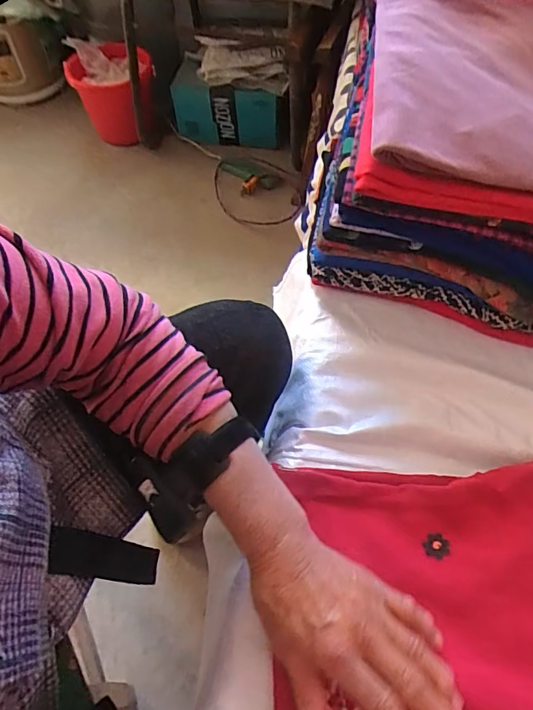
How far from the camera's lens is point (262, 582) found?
1.101 ft

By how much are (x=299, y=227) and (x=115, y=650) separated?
695 mm

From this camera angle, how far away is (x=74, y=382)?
0.352m

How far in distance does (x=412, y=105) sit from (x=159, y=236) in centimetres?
90.9

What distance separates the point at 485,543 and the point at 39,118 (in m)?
1.543

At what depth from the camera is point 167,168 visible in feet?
4.176

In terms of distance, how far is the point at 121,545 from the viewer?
40.6 centimetres

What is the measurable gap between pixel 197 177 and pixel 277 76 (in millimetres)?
316

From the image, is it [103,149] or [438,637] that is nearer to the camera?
[438,637]

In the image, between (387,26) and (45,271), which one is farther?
(387,26)

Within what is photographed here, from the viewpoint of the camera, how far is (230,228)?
118.5 centimetres

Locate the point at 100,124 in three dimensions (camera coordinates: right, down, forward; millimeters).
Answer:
(-438, -608, 1229)

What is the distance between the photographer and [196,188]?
4.066 feet

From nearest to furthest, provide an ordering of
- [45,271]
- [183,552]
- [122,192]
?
[45,271]
[183,552]
[122,192]

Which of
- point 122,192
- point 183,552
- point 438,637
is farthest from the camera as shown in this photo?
point 122,192

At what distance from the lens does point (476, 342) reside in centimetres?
51.5

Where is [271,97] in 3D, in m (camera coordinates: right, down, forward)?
(0.012, -0.633, 1.145)

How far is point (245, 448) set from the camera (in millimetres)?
360

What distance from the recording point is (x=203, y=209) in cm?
123.0

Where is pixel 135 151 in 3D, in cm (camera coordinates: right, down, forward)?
(-35.6, -55.4, 127.2)

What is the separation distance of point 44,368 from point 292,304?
352 millimetres

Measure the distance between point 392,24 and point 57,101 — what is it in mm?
1213

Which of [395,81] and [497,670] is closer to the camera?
[497,670]
